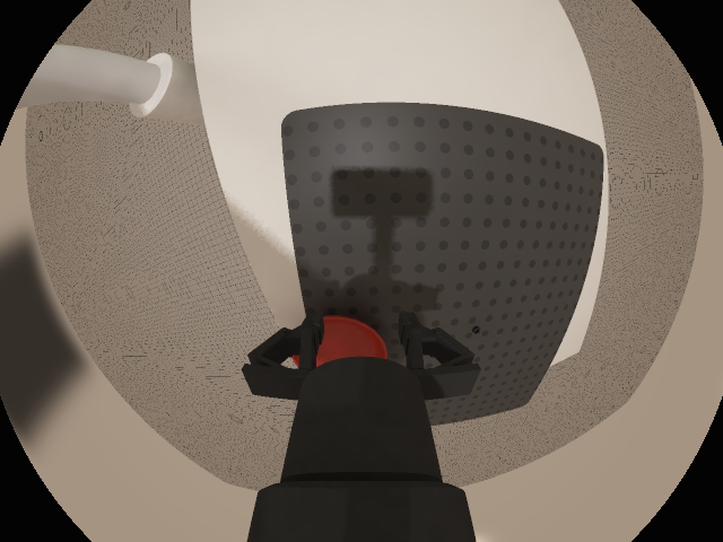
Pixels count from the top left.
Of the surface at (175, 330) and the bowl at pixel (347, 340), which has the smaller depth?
bowl at pixel (347, 340)
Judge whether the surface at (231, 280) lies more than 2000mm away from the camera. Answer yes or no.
No
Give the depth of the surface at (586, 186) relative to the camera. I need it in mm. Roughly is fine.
199
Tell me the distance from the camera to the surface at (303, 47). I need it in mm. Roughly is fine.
159
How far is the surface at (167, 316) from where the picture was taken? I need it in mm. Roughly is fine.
1189
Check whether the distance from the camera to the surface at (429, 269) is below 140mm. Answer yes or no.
No
